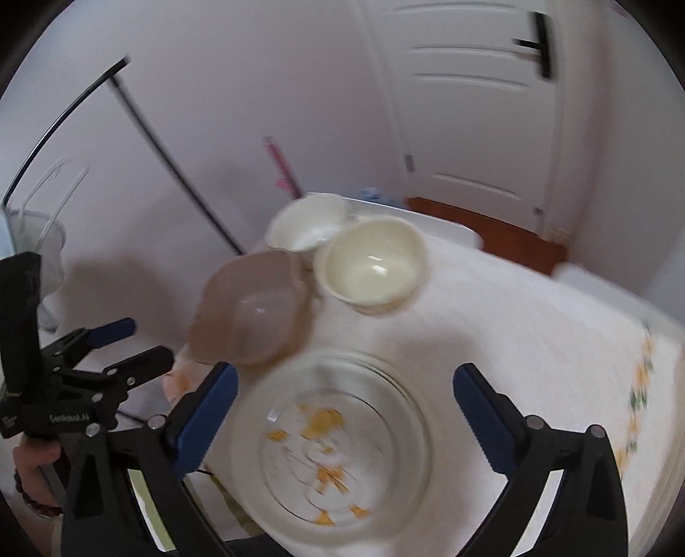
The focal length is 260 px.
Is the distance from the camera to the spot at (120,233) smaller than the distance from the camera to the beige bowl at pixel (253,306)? no
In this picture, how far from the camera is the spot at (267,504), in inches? 6.8 in
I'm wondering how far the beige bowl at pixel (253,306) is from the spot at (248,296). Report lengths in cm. 1.8 cm
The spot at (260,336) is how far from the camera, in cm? 30.2 cm
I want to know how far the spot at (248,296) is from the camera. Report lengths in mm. 338 mm
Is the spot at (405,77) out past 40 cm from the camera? yes
